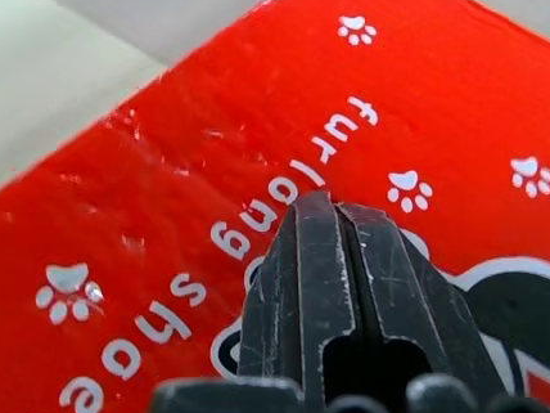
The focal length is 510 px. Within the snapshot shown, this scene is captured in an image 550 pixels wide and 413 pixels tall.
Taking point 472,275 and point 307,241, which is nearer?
point 307,241

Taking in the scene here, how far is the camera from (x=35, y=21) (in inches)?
9.22

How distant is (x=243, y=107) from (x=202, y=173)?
0.070 feet

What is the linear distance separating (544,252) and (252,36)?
0.093 metres

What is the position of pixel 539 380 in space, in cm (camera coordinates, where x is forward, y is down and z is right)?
(9.8, 3.4, 5.2)

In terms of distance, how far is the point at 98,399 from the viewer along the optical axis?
0.098 metres

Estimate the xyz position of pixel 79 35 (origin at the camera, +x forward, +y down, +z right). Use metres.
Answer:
(0.232, -0.078, -0.089)

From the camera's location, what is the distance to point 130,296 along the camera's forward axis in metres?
0.109

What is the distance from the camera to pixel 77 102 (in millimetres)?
213

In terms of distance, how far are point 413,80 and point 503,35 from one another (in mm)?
33

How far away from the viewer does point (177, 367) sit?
10.3 centimetres

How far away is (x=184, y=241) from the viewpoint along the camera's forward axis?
4.51 inches

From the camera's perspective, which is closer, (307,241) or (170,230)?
(307,241)

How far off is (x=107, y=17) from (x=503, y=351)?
22.1cm

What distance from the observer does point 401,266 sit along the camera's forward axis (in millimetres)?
74

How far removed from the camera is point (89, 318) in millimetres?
105

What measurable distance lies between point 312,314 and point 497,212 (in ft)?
0.227

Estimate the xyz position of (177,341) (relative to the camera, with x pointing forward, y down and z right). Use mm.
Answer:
(105, 27, -20)

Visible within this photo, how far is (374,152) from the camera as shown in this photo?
0.125 meters
